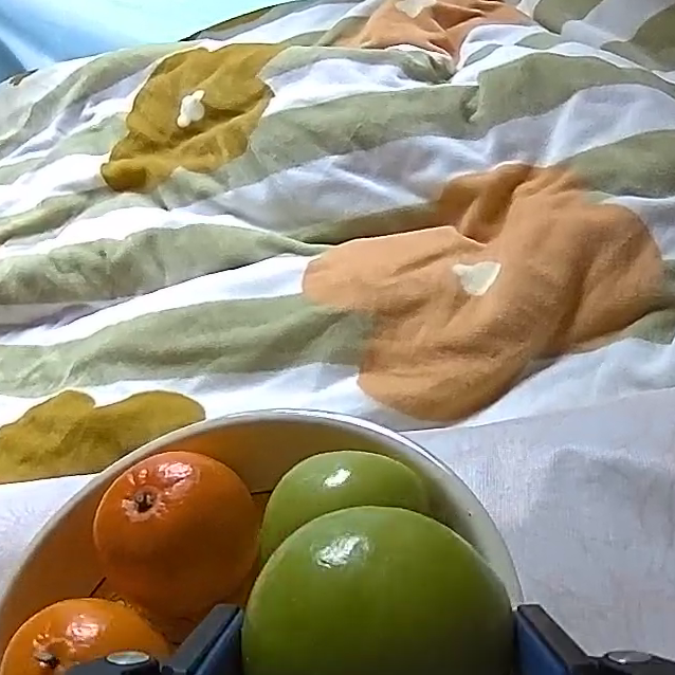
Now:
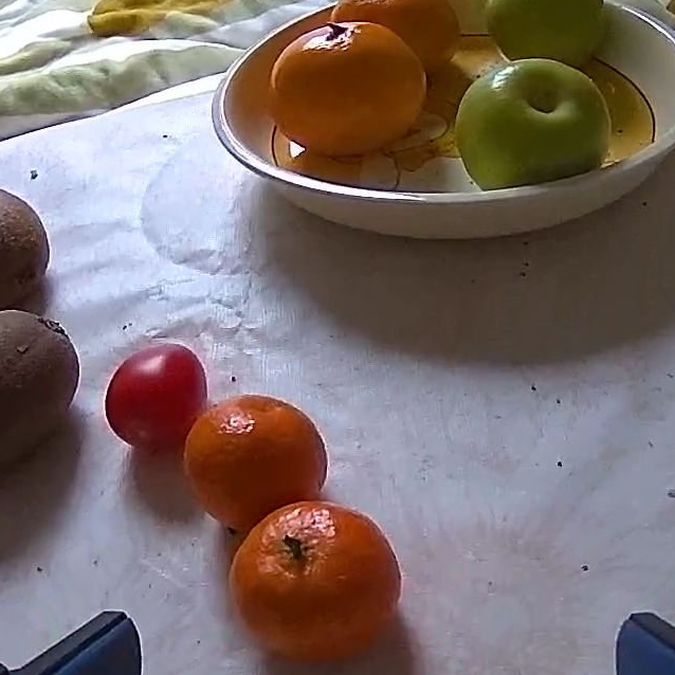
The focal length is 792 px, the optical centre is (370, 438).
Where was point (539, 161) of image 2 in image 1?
out of view
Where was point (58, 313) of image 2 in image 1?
out of view
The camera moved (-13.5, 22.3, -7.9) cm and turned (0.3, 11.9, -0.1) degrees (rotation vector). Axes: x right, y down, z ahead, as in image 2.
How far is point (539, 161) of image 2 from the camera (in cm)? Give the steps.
Match in image 1: out of view, so can't triangulate
Depth by eye ≈ 23.6 cm
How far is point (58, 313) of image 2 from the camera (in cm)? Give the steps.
Match in image 1: out of view, so can't triangulate
Depth by eye ≈ 28.5 cm
